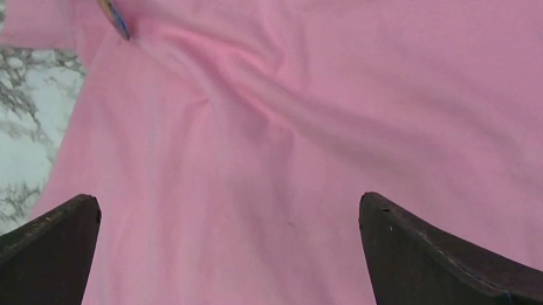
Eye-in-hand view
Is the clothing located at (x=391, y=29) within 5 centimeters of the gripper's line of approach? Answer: no
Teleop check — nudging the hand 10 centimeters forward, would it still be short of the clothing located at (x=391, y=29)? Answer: yes
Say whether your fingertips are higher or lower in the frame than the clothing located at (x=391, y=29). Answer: lower
